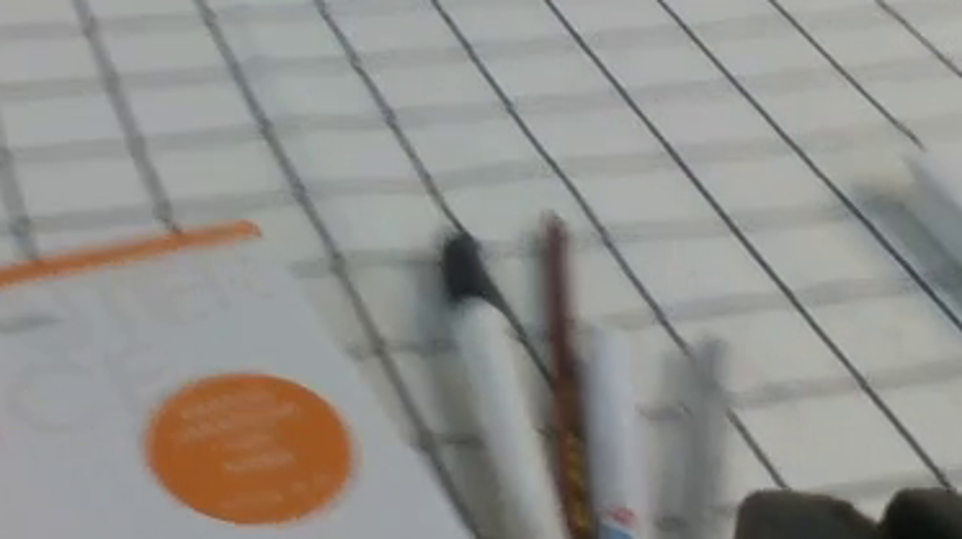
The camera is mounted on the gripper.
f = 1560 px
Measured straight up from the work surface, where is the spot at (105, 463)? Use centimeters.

about 4.5cm

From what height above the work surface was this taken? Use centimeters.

about 31.9cm

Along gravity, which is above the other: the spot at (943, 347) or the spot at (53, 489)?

the spot at (53, 489)

